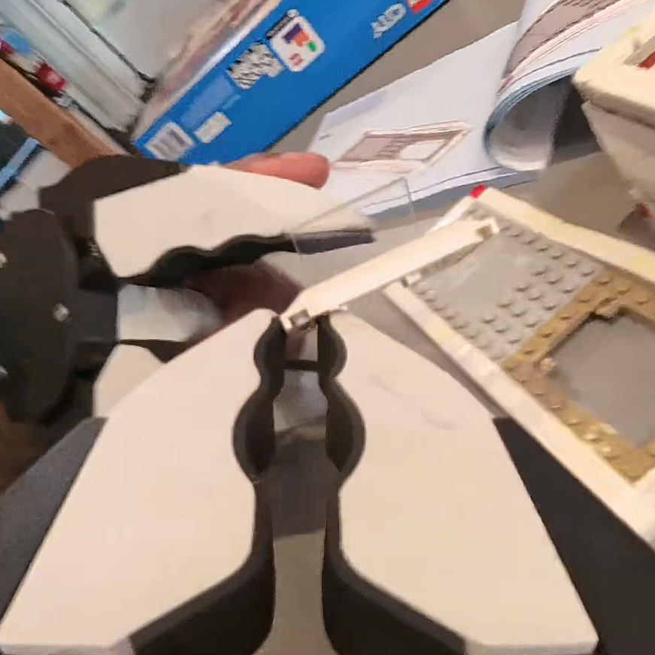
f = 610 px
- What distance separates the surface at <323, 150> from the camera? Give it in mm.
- ~423mm
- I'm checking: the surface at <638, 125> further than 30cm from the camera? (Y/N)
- N
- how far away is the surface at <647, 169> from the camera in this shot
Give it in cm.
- ~17.3cm
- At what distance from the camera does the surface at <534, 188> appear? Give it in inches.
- ~10.3in
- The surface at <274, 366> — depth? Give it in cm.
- ~12.2cm
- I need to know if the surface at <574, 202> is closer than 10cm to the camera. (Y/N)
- N
